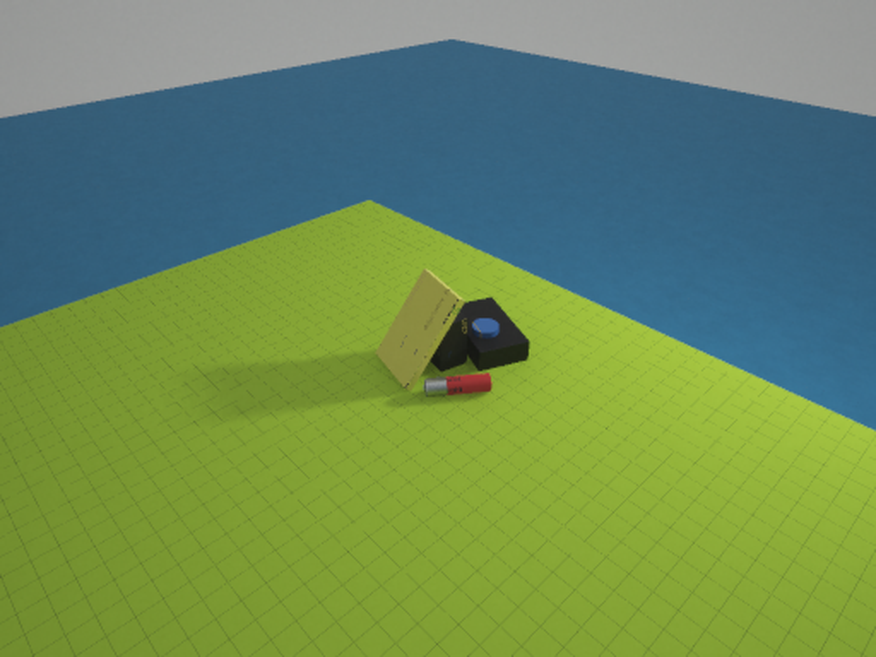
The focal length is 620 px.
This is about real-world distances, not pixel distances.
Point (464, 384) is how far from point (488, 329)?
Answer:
about 0.077 m
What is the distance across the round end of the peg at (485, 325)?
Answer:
about 0.029 m
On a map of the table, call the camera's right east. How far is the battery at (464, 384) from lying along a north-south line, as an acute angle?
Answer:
about 82°
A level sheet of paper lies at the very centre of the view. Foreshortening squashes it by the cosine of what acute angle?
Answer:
about 56°
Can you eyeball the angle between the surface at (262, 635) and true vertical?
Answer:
about 90°
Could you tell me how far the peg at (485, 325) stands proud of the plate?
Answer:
about 0.007 m
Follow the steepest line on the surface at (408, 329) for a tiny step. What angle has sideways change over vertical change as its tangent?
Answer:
about 35°
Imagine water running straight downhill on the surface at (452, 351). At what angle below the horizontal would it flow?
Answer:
about 90°
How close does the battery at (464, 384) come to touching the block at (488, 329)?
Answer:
about 0.020 m
